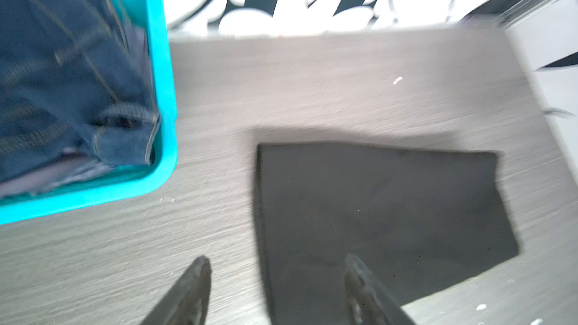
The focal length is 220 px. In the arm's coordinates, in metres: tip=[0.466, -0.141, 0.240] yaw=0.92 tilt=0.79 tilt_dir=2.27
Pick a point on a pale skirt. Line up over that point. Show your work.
Pale skirt: at (37, 181)
Where the gripper would land: (237, 234)
Error right in the picture ~ -0.194 m
Error up in the picture ~ 0.053 m
Picture right, in the arm's axes = (cos(yaw), sin(yaw)) = (cos(0.92), sin(0.92)) = (0.606, 0.796)
Picture up, in the arm's axes = (-sin(yaw), cos(yaw)) = (-0.796, 0.606)
Move = error right * picture right + error up * picture up = -0.194 * (0.606, 0.796) + 0.053 * (-0.796, 0.606) = (-0.160, -0.122) m
New position = tip + move = (0.466, -0.141) + (-0.160, -0.122) = (0.306, -0.263) m
Length of the move = sqrt((-0.160)**2 + (-0.122)**2) = 0.201 m
Already lined up (within 0.02 m)? 0.201 >= 0.02, so no
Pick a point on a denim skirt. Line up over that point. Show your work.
Denim skirt: at (37, 75)
Where the gripper would land: (237, 234)
Error right in the picture ~ -0.221 m
Error up in the picture ~ 0.158 m
Picture right, in the arm's axes = (cos(yaw), sin(yaw)) = (cos(0.92), sin(0.92)) = (0.606, 0.796)
Picture up, in the arm's axes = (-sin(yaw), cos(yaw)) = (-0.796, 0.606)
Move = error right * picture right + error up * picture up = -0.221 * (0.606, 0.796) + 0.158 * (-0.796, 0.606) = (-0.260, -0.080) m
New position = tip + move = (0.466, -0.141) + (-0.260, -0.080) = (0.206, -0.221) m
Length of the move = sqrt((-0.260)**2 + (-0.080)**2) = 0.272 m
Already lined up (within 0.02 m)? 0.272 >= 0.02, so no
